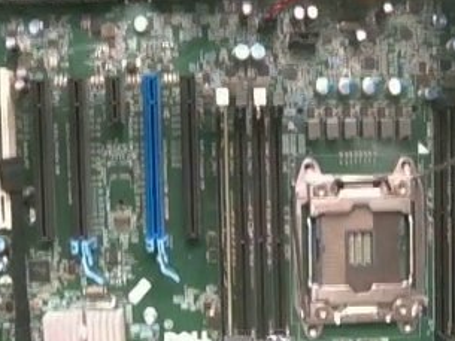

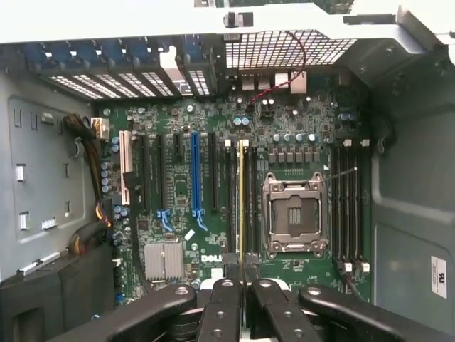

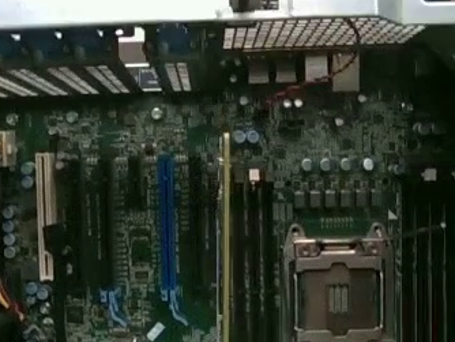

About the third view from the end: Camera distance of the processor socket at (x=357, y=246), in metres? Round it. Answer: The image puts the processor socket at (x=357, y=246) at a depth of 0.33 meters.
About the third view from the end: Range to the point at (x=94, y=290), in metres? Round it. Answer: Along the camera's viewing axis, the point at (x=94, y=290) is 0.33 meters out.
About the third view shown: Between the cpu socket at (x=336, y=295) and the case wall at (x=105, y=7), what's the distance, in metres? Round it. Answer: The cpu socket at (x=336, y=295) and the case wall at (x=105, y=7) sit about 0.24 meters from each other.
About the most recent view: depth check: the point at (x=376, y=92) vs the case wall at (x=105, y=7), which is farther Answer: Between the point at (x=376, y=92) and the case wall at (x=105, y=7), the more distant from the lens is the point at (x=376, y=92).
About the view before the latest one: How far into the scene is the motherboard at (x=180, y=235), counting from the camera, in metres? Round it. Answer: The camera's distance to the motherboard at (x=180, y=235) comes out to 0.34 meters.
